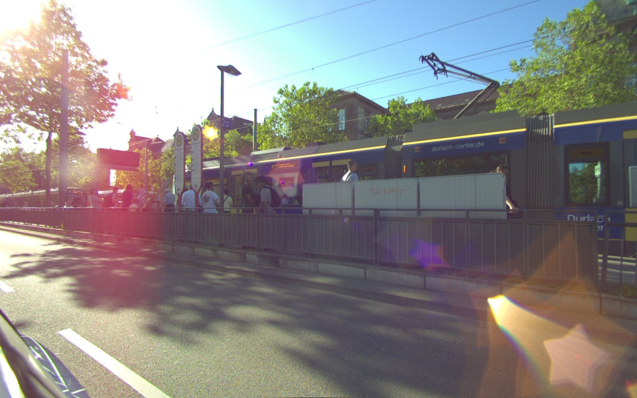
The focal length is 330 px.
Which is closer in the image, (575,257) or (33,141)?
(575,257)

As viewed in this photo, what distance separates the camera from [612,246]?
3.72m

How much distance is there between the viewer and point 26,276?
688 centimetres

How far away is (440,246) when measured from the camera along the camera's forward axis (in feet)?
16.0

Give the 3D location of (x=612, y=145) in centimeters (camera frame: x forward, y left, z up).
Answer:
(648, -586, 99)

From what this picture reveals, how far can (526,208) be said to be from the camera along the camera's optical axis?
421 centimetres

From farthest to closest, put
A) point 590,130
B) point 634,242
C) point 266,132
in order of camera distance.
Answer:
1. point 266,132
2. point 590,130
3. point 634,242

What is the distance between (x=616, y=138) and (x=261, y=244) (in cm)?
739

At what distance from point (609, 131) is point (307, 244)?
249 inches

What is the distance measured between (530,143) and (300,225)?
17.8 ft

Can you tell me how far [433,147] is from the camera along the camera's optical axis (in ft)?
28.2

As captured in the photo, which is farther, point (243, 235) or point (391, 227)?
point (243, 235)

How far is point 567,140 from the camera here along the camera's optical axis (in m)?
6.93

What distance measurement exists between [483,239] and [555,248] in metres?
0.81

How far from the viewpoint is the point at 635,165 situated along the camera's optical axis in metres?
3.94

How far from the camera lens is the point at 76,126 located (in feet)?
66.5

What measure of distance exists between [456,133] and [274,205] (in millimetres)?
4984

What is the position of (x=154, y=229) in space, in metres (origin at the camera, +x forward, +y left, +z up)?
(9.96, 4.79, -0.93)

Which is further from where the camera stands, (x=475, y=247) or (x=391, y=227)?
(x=391, y=227)

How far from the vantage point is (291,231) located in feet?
21.8

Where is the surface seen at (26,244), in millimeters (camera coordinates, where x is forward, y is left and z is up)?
(13085, 11358, -1804)

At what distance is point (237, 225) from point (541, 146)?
692cm

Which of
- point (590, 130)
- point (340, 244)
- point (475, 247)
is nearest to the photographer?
point (475, 247)
